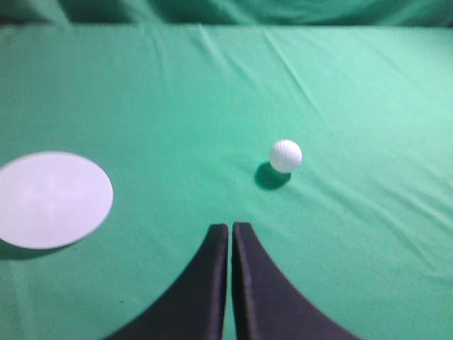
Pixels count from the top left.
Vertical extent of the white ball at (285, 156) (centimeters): 4
